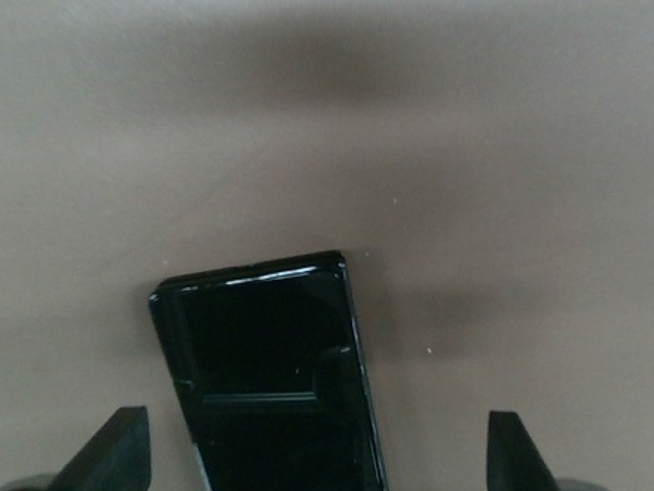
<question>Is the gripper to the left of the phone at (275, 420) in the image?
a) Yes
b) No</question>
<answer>b) No</answer>
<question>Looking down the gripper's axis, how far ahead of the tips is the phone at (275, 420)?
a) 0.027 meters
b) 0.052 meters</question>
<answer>b) 0.052 meters</answer>
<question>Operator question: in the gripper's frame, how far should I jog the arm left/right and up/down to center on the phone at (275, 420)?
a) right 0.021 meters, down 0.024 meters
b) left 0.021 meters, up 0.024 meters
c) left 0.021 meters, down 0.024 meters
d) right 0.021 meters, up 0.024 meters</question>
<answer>c) left 0.021 meters, down 0.024 meters</answer>
